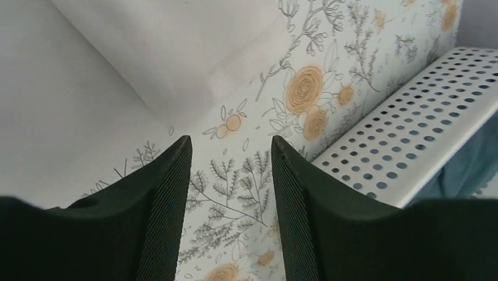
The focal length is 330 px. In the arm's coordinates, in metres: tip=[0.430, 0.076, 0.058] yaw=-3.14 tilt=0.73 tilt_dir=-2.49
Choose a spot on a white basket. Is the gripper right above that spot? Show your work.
White basket: pixel (406, 146)
Spot straight below the gripper: (179, 100)
Error right in the image ≈ 0.160 m
Error up in the image ≈ -0.060 m
Image right, in the arm's axes = (cos(yaw), sin(yaw)) = (cos(-3.14), sin(-3.14)) = (-1.000, -0.002)
Image up, in the arm's axes = (-sin(yaw), cos(yaw)) = (0.002, -1.000)
Move = error right · image right + error up · image up = 0.160 · (-1.000, -0.002) + (-0.060) · (0.002, -1.000) = (-0.160, 0.060) m
Target = tip + move = (0.430, 0.076) + (-0.160, 0.060) = (0.270, 0.136) m
Distance to move = √((-0.160)² + 0.060²) = 0.171 m
Lined up (within 0.02 m)? 0.171 ≥ 0.02, so no
